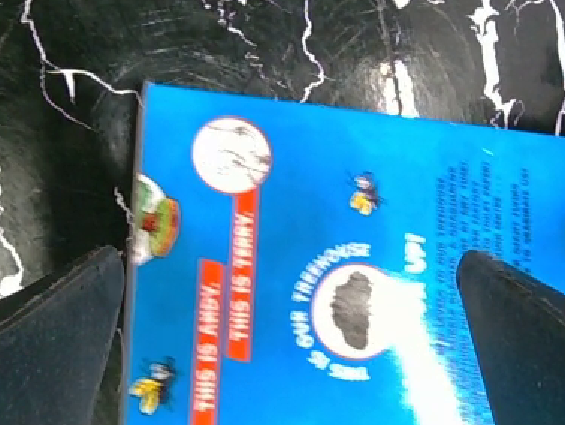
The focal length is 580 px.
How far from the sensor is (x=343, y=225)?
0.180 meters

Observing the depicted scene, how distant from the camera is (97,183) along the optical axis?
188 millimetres

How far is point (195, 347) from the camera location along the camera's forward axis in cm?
16.6

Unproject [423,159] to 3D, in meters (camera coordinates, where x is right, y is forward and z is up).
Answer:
(0.046, 0.189, 0.017)

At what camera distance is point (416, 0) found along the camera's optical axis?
20.9 centimetres

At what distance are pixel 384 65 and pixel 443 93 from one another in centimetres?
2.7

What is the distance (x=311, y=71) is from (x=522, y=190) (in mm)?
84

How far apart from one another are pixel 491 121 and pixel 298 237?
102 millimetres

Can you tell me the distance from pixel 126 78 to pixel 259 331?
89mm

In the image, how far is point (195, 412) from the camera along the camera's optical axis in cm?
16.6

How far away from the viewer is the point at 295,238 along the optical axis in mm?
176

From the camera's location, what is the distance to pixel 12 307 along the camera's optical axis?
10.6 cm

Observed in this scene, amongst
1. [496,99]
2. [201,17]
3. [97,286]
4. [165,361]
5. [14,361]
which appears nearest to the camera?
[14,361]

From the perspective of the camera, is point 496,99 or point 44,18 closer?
point 44,18

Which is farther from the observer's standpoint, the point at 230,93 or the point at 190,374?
the point at 230,93

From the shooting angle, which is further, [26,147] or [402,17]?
[402,17]

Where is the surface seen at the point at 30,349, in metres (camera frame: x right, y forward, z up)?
(-0.044, 0.103, -0.024)

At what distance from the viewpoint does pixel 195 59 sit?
19.0 cm

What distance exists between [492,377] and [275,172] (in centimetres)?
8.3

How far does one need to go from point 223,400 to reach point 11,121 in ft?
0.343

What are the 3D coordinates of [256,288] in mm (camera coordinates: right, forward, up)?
(-7, 171, -22)

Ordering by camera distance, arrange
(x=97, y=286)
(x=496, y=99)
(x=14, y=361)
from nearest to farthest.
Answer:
(x=14, y=361) → (x=97, y=286) → (x=496, y=99)

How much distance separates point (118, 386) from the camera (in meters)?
0.200
